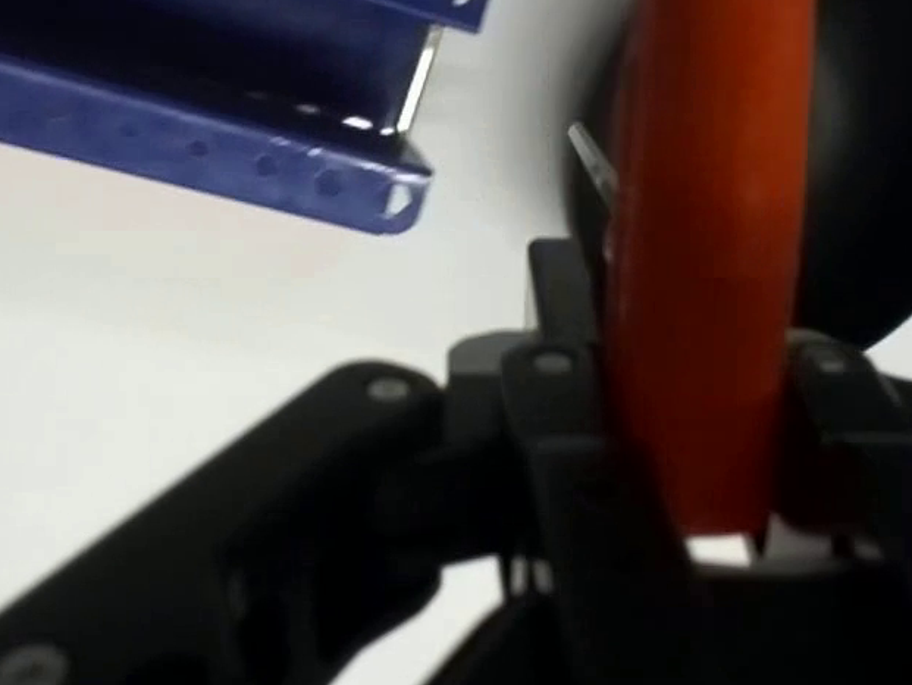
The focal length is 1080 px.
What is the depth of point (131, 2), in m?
0.380
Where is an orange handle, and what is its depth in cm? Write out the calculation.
Position in the image: (715, 74)
Opposite edges: (619, 163), (803, 175)
Size in the image = √((803 - 619)² + (175 - 163)²) = 184 px
Actual size ≈ 2.1 cm
Depth = focal length · actual size / size in the image = 1080 · 2.1 / 184 = 12.3 cm
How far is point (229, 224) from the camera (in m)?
0.439
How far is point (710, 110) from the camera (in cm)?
12.1
